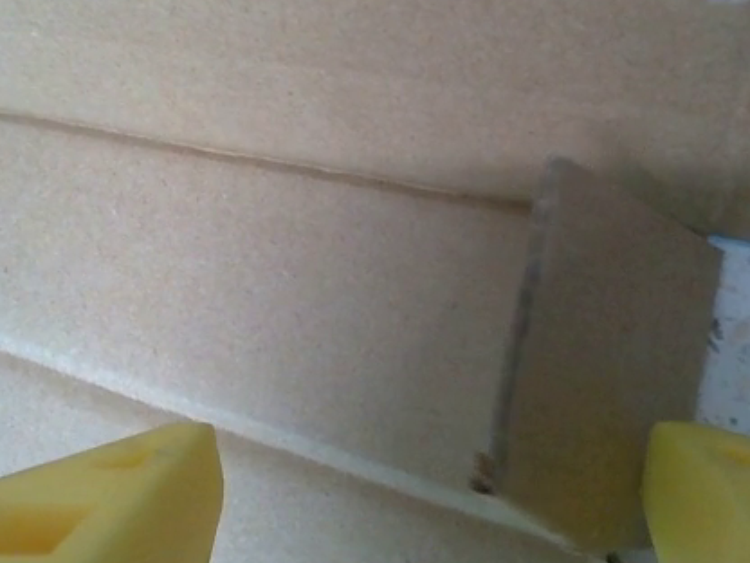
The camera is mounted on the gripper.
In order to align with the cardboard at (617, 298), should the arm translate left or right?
Right, I think.
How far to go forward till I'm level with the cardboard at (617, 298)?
It's 0.6 centimeters.
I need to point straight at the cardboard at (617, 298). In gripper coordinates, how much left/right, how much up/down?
Go 2.3 centimeters to the right and 2.1 centimeters up.
